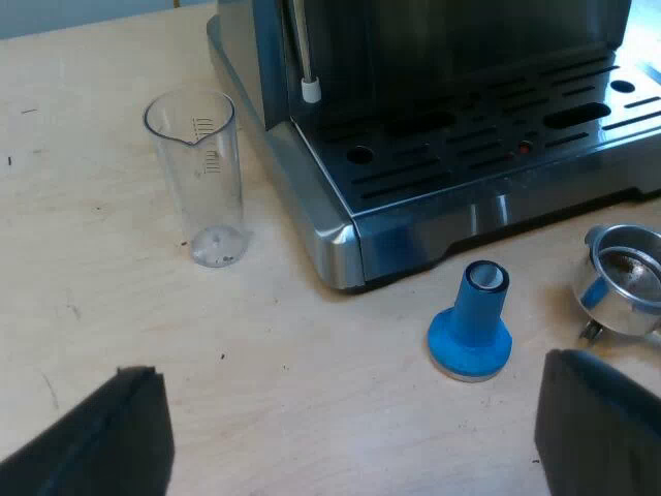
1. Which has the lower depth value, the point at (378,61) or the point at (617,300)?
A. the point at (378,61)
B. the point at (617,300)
B. the point at (617,300)
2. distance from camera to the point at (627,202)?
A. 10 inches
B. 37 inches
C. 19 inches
C. 19 inches
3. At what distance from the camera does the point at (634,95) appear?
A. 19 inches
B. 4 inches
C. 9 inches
A. 19 inches
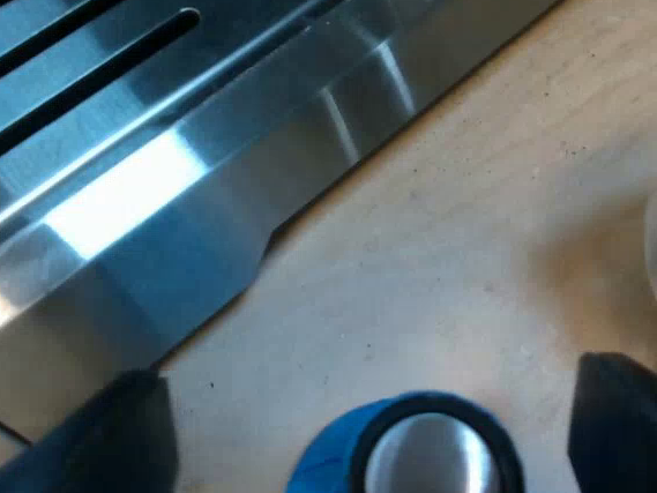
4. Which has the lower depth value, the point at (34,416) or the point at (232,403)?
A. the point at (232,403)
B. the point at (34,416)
B. the point at (34,416)
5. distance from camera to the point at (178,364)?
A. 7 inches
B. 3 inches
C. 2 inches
A. 7 inches
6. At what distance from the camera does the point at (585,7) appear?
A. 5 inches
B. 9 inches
B. 9 inches
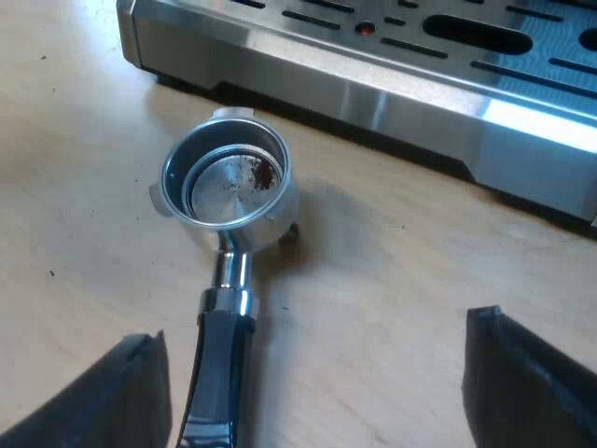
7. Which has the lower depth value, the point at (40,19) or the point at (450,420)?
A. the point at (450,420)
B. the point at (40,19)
A. the point at (450,420)
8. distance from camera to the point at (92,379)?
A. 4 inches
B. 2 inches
A. 4 inches
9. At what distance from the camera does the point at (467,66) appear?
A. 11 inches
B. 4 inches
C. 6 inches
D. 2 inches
A. 11 inches
